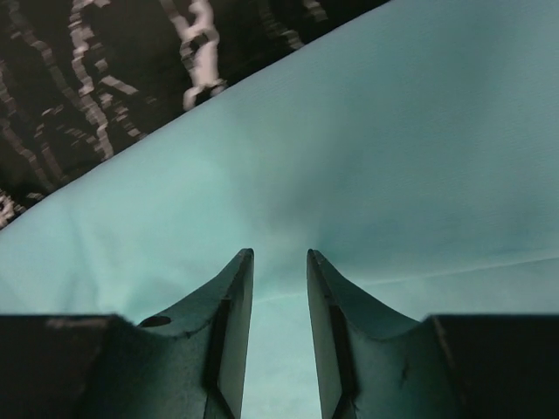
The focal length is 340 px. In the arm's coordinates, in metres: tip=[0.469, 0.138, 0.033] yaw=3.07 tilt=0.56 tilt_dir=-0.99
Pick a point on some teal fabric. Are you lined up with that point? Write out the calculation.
Teal fabric: at (393, 148)
Where the gripper would land: (291, 240)
Offset right in the picture ≈ 0.041 m
Offset up in the picture ≈ 0.047 m
Picture right, in the arm's axes = (cos(yaw), sin(yaw)) = (cos(3.07), sin(3.07)) = (-0.997, 0.072)
Picture up, in the arm's axes = (-sin(yaw), cos(yaw)) = (-0.072, -0.997)
Move = offset right * picture right + offset up * picture up = 0.041 * (-0.997, 0.072) + 0.047 * (-0.072, -0.997) = (-0.044, -0.044) m
Target = tip + move = (0.469, 0.138) + (-0.044, -0.044) = (0.425, 0.094) m
Distance to move = sqrt((-0.044)^2 + (-0.044)^2) = 0.062 m
Lined up (within 0.02 m)? 0.062 >= 0.02, so no
